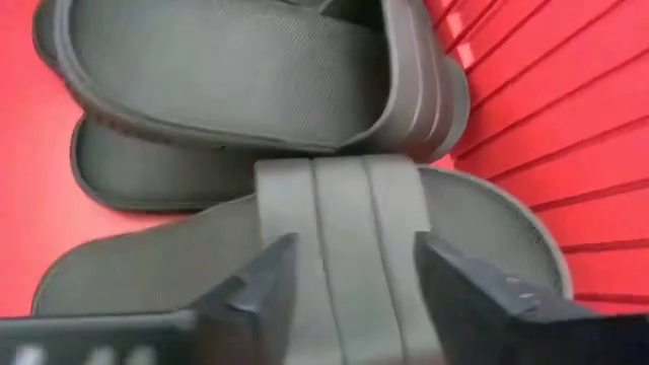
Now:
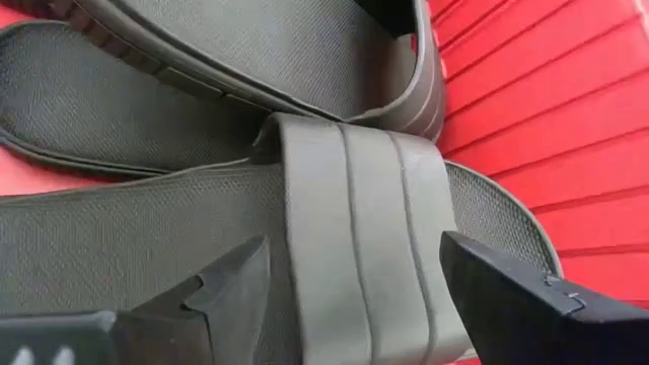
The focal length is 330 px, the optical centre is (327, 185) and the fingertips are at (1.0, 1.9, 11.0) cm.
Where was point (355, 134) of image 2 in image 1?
[325, 166]
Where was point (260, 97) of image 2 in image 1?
[251, 147]
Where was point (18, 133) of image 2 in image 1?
[100, 191]
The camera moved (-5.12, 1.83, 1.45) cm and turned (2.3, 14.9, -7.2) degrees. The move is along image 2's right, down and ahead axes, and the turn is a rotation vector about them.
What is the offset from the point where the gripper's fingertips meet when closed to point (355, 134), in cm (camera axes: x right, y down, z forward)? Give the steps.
Same point in image 1: (325, 166)
Lens distortion: small
Corrected for the turn = (325, 166) rotated by (-2.3, -14.9, 7.2) degrees = (239, 173)
Parallax in x = 239 - 355 = -116 px
Pixels from centre = 239 - 327 = -88 px
Depth = (focal length × move right - pixels from centre × move ahead) / parallax = (330 × (-5.12) - (-88) × 1.45) / (-116) = (-1689.6 - (-127.6)) / (-116) = -1562 / (-116) = 13.5 cm
Right of the camera = (x - centre x) × depth / focal length = (355 - 327) × 13.5 / 330 = 1.1 cm
Down from the camera = (y - centre y) × depth / focal length = (134 - 185) × 13.5 / 330 = -2.1 cm
Offset = (right, down, depth) - fingertips = (1.1, -2.1, 13.5) - (1.0, 1.9, 11.0) = (0.1, -4.0, 2.5) cm
Would the fingertips close on that exact spot? no
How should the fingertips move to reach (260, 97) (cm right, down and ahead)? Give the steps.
Same point in image 1: (251, 147)
Lens distortion: small
Corrected for the turn = (251, 147) rotated by (-2.3, -14.9, 7.2) degrees = (159, 141)
Parallax in x = 159 - 260 = -101 px
Pixels from centre = 159 - 327 = -168 px
Depth = (focal length × move right - pixels from centre × move ahead) / parallax = (330 × (-5.12) - (-168) × 1.45) / (-101) = (-1689.6 - (-243.6)) / (-101) = -1446 / (-101) = 14.3 cm
Right of the camera = (x - centre x) × depth / focal length = (260 - 327) × 14.3 / 330 = -2.9 cm
Down from the camera = (y - centre y) × depth / focal length = (97 - 185) × 14.3 / 330 = -3.8 cm
Offset = (right, down, depth) - fingertips = (-2.9, -3.8, 14.3) - (1.0, 1.9, 11.0) = (-3.9, -5.7, 3.3) cm
Would the fingertips close on that exact spot? no
